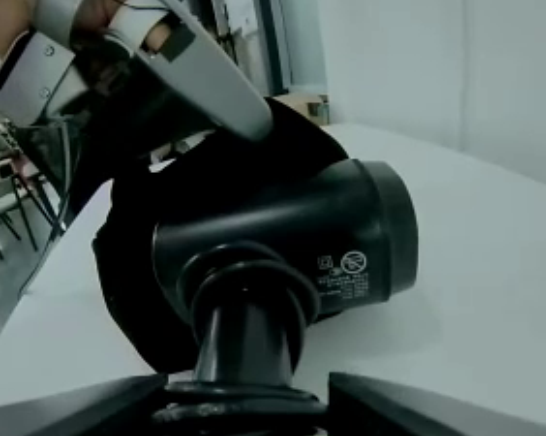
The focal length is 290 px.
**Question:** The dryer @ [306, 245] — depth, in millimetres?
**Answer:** 134 mm.

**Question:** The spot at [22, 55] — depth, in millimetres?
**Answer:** 111 mm.

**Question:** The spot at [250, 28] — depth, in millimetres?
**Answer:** 1819 mm.

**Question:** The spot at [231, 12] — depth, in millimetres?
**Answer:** 2019 mm.

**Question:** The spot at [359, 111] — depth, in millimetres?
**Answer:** 687 mm.

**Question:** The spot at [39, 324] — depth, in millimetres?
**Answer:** 210 mm.

